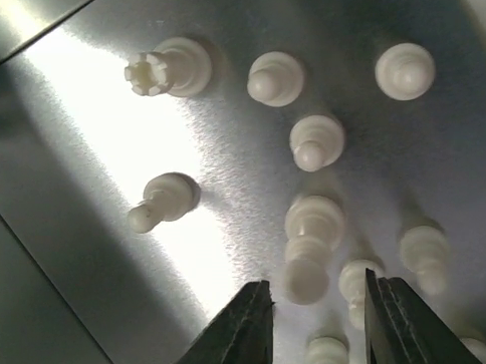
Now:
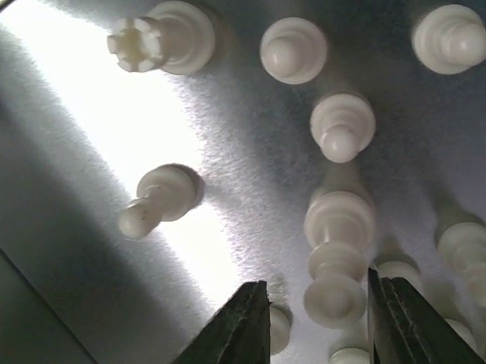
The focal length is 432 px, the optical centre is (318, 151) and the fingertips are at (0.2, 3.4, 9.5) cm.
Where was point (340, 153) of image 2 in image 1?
[310, 164]
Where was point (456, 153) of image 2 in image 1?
[414, 166]
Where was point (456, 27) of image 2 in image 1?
[405, 62]
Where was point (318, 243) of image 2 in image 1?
[293, 237]
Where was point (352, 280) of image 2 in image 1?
[320, 268]
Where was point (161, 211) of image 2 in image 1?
[163, 211]
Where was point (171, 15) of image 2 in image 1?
[175, 49]
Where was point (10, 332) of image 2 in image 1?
[26, 318]
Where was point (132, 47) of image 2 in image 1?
[143, 76]
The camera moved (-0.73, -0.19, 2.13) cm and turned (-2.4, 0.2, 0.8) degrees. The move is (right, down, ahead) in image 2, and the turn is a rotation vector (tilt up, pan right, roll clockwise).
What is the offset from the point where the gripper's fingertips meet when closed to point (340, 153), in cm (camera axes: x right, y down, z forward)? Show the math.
In image 1: (310, 164)
Lens distortion: small
With the camera's turn undone = (310, 164) rotated by (2.4, -0.2, -0.8) degrees = (309, 146)
Shift in x = 309 - 340 = -31 px
Pixels from centre = 309 - 318 = -9 px
Depth = (focal length · move right - pixels from centre · move ahead) / shift = (432 · (-0.73) - (-9) · 2.13) / (-31) = (-315.36 - (-19.17)) / (-31) = -296.19 / (-31) = 9.6 cm
Right of the camera = (x - centre x) · depth / focal length = (340 - 318) · 9.6 / 432 = 0.5 cm
Down from the camera = (y - centre y) · depth / focal length = (153 - 151) · 9.6 / 432 = 0.0 cm
From the fingertips = (right, down, depth) - fingertips = (0.5, 0.0, 9.6) - (0.2, 3.4, 9.5) = (0.3, -3.4, 0.1) cm
Between the fingers? no
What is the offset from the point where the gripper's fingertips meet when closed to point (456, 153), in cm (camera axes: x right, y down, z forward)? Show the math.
In image 1: (414, 166)
Lens distortion: small
With the camera's turn undone = (414, 166) rotated by (2.4, -0.2, -0.8) degrees = (412, 147)
Shift in x = 412 - 456 = -44 px
Pixels from centre = 412 - 318 = 94 px
Depth = (focal length · move right - pixels from centre · move ahead) / shift = (432 · (-0.73) - 94 · 2.13) / (-44) = (-315.36 - 200.22) / (-44) = -515.58 / (-44) = 11.7 cm
Right of the camera = (x - centre x) · depth / focal length = (456 - 318) · 11.7 / 432 = 3.7 cm
Down from the camera = (y - centre y) · depth / focal length = (153 - 151) · 11.7 / 432 = 0.1 cm
From the fingertips = (right, down, depth) - fingertips = (3.7, 0.1, 11.7) - (0.2, 3.4, 9.5) = (3.5, -3.3, 2.2) cm
Between the fingers? no
